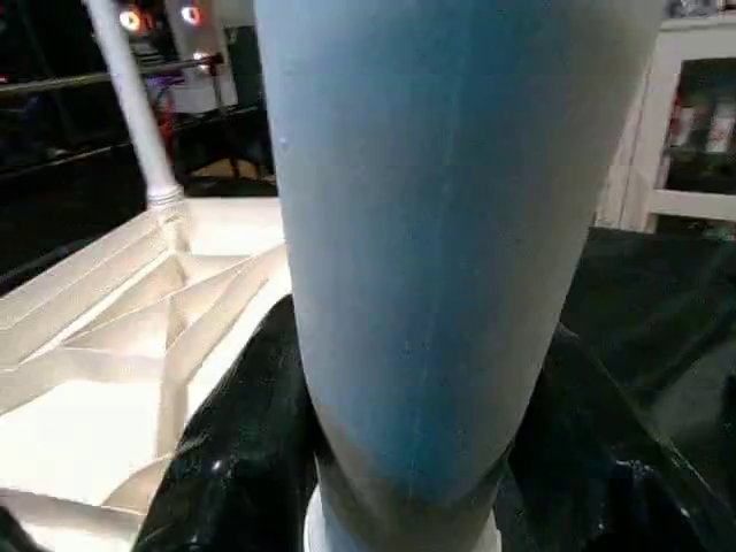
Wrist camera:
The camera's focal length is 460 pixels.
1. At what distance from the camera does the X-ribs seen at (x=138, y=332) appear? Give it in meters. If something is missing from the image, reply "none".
0.354 m.
